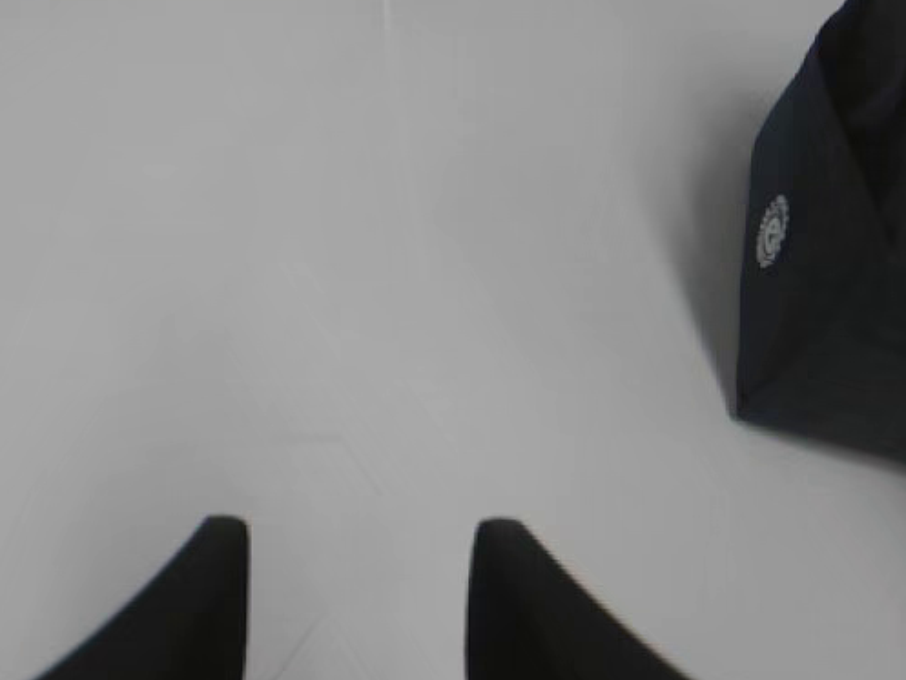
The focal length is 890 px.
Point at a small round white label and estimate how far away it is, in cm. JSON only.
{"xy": [773, 232], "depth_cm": 41.8}
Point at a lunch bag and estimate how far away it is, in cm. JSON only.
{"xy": [833, 278], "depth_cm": 35.6}
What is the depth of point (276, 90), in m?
0.599
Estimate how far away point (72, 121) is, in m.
0.576
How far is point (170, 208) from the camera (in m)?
0.519
